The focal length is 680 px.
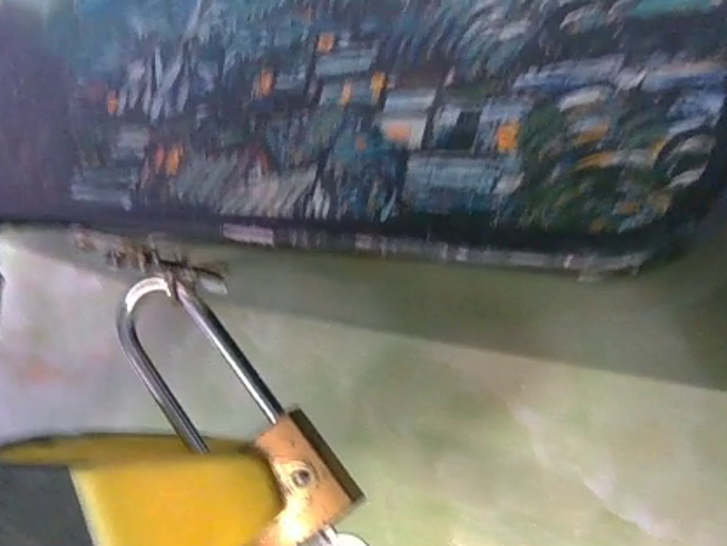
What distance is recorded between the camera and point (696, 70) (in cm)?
7.9

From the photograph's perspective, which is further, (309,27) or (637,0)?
(309,27)

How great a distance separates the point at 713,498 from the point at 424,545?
77mm

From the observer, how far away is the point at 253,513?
0.463 ft

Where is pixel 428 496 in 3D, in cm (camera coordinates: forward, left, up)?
(18.6, -1.8, -6.3)

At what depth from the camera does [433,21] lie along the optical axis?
0.352ft

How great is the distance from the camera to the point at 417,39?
108mm

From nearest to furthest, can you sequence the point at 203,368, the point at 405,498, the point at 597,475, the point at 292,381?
the point at 597,475
the point at 405,498
the point at 292,381
the point at 203,368

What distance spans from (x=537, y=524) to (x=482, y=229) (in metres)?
0.107

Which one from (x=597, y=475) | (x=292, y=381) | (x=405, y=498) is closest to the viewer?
(x=597, y=475)

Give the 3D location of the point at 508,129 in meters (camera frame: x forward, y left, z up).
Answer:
(0.093, -0.020, 0.019)

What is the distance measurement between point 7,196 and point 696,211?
0.172 m

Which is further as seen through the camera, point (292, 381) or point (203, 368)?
point (203, 368)

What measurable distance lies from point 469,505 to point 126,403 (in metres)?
0.163

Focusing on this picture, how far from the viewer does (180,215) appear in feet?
0.429

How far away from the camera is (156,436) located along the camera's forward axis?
7.13 inches

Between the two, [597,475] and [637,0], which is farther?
[597,475]

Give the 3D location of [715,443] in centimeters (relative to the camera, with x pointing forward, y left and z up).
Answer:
(14.6, -7.9, -3.8)

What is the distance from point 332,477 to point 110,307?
19.3 centimetres

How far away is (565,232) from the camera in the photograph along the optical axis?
82 millimetres

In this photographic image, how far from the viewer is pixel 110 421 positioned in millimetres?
284

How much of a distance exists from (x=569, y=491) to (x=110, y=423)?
198 millimetres

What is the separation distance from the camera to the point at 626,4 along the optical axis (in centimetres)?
8.8
